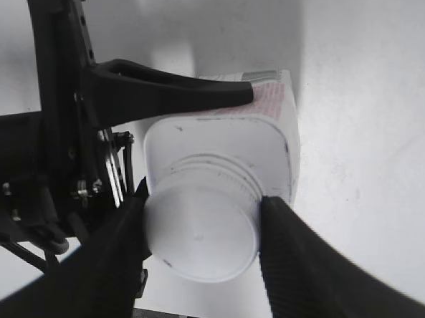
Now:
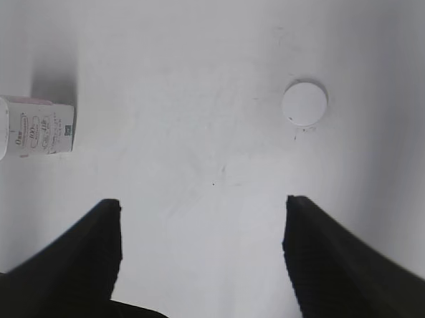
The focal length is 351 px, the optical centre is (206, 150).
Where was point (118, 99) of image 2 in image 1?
[406, 38]
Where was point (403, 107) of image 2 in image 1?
out of view
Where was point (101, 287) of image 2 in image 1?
on the gripper
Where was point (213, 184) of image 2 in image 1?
out of view
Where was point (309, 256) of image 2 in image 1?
on the gripper
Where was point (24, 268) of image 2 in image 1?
on the gripper
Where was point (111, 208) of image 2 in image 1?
on the gripper
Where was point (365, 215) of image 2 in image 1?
out of view
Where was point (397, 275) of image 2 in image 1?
on the gripper
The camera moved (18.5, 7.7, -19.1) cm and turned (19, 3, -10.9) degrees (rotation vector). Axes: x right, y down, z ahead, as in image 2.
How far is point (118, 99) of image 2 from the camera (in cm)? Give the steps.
In image 1: (406, 38)
Lens distortion: small
Corrected for the turn = (406, 38) rotated by (-19, -3, 10.9) degrees = (382, 194)
Disparity in x = 382 - 118 = 264 px
Pixels from centre = 382 - 206 = 176 px
Depth = (focal length · move right - pixels from centre · move ahead) / disparity = (351 · 18.5 - 176 · (-19.1)) / 264 = (6493.5 - (-3361.6)) / 264 = 9855.1 / 264 = 37.3 cm
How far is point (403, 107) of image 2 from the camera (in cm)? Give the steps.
In image 1: out of view, so can't triangulate
Estimated depth ≈ 29.7 cm
